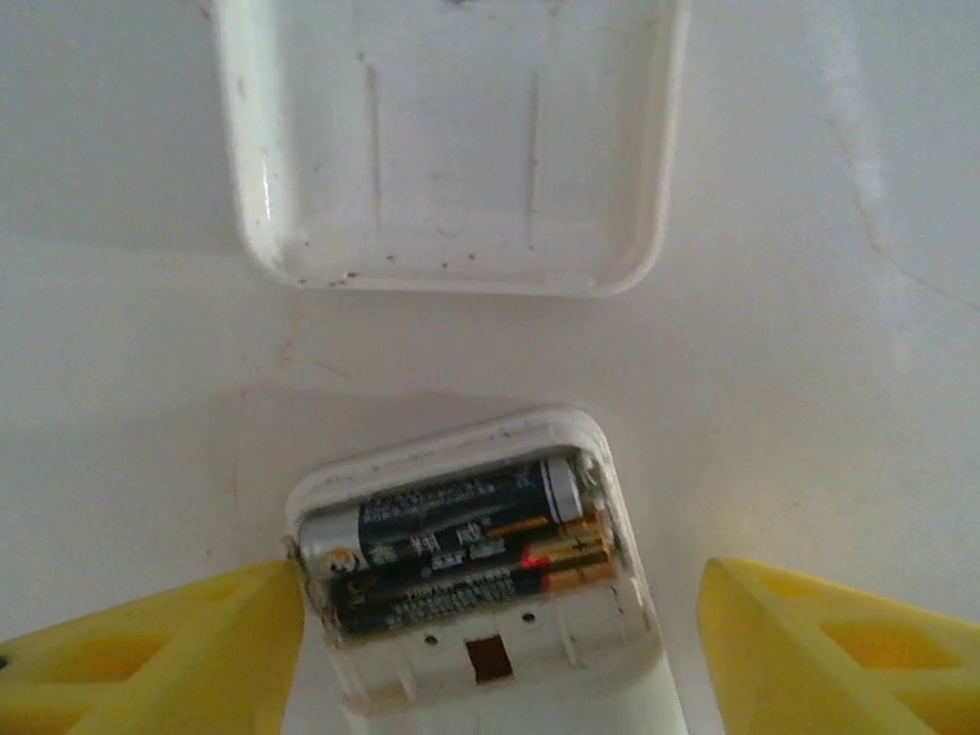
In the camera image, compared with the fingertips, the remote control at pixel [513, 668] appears lower.
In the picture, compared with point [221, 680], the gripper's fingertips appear higher.
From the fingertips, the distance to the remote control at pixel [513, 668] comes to 1 centimetre.
